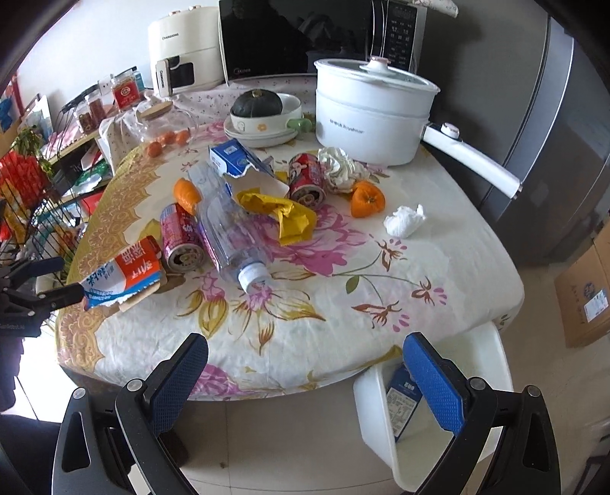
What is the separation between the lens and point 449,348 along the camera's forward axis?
37.9 centimetres

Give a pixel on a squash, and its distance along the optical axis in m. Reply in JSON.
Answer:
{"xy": [263, 110], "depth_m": 0.371}

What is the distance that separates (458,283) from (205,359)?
30.0 centimetres

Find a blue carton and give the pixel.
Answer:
(400,400)

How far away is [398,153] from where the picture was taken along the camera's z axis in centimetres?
36.3

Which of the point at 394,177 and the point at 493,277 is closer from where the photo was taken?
the point at 493,277

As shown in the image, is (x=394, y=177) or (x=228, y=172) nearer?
(x=228, y=172)

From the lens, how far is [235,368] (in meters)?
0.21

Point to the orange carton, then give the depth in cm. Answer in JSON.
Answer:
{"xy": [130, 274], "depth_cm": 23.1}

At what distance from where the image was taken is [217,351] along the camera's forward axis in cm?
21.9

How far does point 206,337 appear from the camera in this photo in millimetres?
229

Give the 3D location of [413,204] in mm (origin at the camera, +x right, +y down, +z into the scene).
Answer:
(174, -104, 345)

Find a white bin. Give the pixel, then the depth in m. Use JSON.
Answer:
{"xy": [381, 419], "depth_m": 0.239}

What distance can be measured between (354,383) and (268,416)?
205 millimetres

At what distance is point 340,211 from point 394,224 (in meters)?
0.08

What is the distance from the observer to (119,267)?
22.3cm

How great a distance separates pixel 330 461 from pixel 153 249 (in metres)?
0.53

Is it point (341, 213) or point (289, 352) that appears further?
point (341, 213)

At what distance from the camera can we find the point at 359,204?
0.30 m

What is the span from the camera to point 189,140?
45.5cm

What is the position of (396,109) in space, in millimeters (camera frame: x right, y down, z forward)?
(140, -247, 284)

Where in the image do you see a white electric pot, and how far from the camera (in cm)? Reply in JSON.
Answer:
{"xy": [366, 114], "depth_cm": 30.4}
